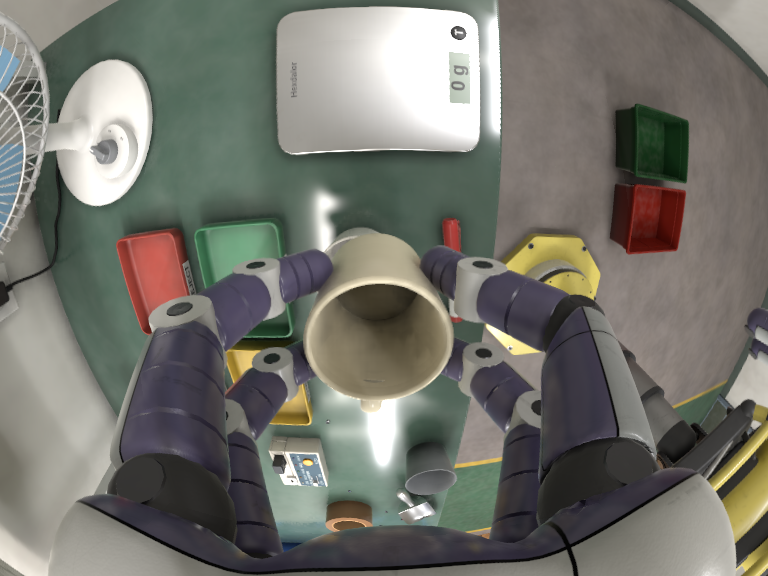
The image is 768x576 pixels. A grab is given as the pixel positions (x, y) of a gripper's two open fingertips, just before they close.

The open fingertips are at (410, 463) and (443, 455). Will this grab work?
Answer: No

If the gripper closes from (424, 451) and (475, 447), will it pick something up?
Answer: No

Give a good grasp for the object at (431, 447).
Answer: [[401, 464], [452, 454]]

